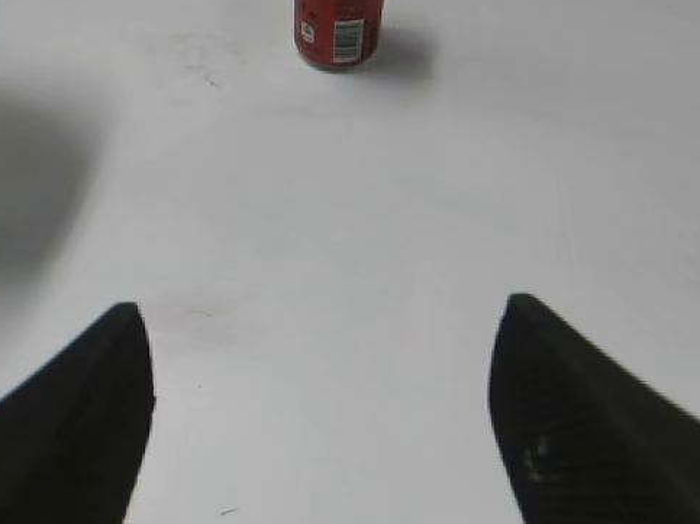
how far between the point at <74, 248> and the point at <648, 213>
I need it in millimetres.
Answer: 311 mm
So how far away from us is the point at <648, 213> in this picture? I need it in millimetres.
Answer: 401 mm
Could you figure out which of the point at <74, 248> and the point at <151, 73> is farther away?
Answer: The point at <151, 73>
